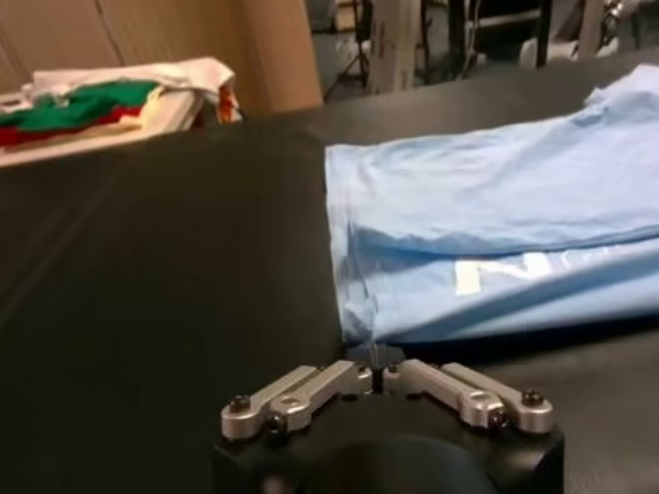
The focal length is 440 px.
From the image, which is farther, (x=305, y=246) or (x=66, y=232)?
(x=66, y=232)

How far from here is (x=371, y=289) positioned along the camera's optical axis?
28.2 cm

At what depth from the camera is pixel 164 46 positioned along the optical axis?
5.363 feet

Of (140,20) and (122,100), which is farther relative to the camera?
(140,20)

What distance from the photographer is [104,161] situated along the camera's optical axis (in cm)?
59.9

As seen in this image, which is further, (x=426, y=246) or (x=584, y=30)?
(x=584, y=30)

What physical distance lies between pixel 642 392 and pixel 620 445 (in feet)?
0.110

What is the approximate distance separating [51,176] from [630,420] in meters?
0.653

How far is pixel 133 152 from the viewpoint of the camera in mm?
608

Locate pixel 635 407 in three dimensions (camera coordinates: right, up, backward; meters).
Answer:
(0.146, -0.076, -0.199)

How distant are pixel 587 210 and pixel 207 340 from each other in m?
0.280

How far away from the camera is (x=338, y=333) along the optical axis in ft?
0.904

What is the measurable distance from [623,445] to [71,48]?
1.965 m

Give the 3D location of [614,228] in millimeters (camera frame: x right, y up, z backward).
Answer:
(189, 12, -281)

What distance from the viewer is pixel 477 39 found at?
3657 millimetres

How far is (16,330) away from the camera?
33.6cm

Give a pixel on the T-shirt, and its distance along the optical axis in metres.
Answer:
[554, 175], 0.352 metres

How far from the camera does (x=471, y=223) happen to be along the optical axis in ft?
1.027
